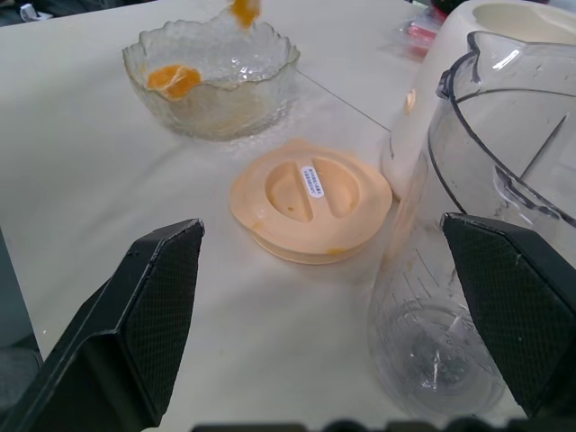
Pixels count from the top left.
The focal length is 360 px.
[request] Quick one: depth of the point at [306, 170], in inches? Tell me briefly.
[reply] Roughly 12.6 inches.
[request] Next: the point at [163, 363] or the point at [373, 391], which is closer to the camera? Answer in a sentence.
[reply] Pretty sure it's the point at [163, 363].
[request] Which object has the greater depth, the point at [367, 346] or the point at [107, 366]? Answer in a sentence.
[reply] I think the point at [367, 346].
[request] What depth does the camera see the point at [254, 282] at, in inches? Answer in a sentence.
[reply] It's about 10.3 inches away.
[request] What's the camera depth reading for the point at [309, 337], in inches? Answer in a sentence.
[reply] The point at [309, 337] sits about 9.3 inches away.
